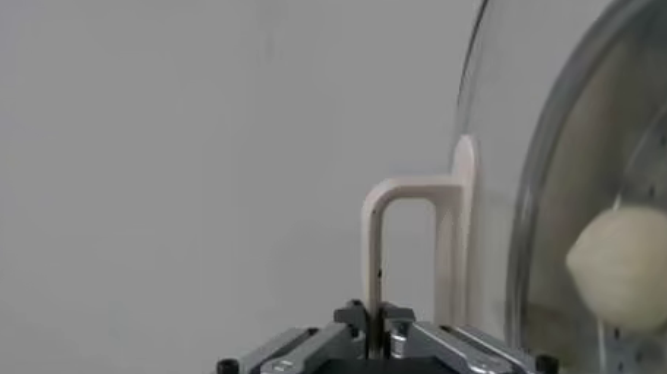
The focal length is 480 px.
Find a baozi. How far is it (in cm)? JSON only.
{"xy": [628, 262], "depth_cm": 27.7}
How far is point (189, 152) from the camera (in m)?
0.510
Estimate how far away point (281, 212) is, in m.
0.519
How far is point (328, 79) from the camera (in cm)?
49.6
